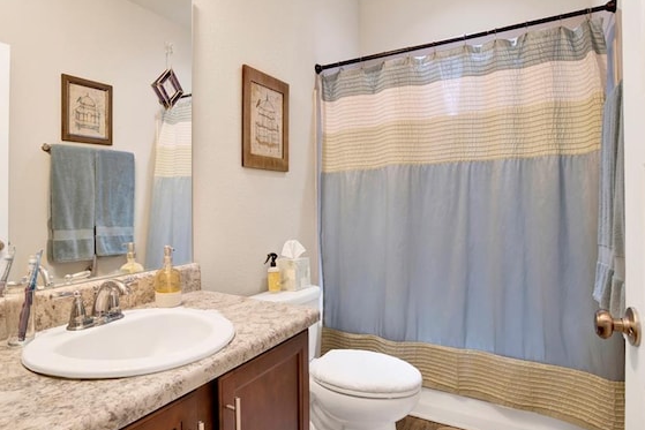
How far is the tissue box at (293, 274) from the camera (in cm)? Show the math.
Endpoints: (296, 258), (296, 291)
Real size ≈ 15.7 cm
Size in the image = 291 − 258 = 33 px
Focal length ≈ 370 px
Depth = focal length × real size ÷ size in the image = 370 × 15.7 ÷ 33 = 176.0 cm
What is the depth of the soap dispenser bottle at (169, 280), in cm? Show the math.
Endpoints: (168, 245), (168, 307)
Real size ≈ 19.8 cm
Size in the image = 307 − 245 = 62 px
Depth = focal length × real size ÷ size in the image = 370 × 19.8 ÷ 62 = 118.2 cm
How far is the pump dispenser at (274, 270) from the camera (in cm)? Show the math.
Endpoints: (271, 252), (275, 292)
Real size ≈ 19.1 cm
Size in the image = √((275 − 271)² + (292 − 252)²) = 40 px
Depth = focal length × real size ÷ size in the image = 370 × 19.1 ÷ 40 = 176.7 cm
